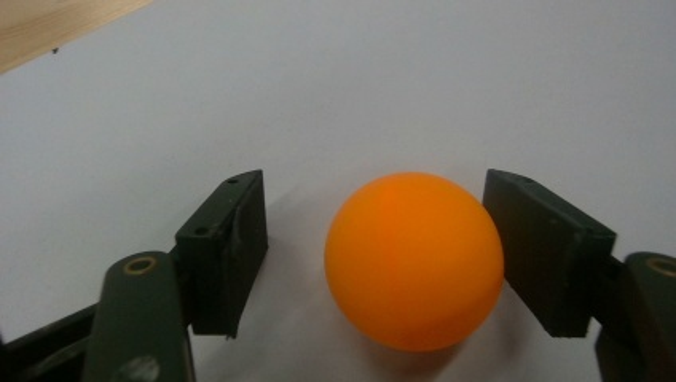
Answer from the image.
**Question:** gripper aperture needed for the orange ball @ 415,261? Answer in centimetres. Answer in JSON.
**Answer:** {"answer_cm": 3.7}

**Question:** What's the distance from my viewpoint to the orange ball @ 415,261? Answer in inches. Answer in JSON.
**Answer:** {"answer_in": 2.7}

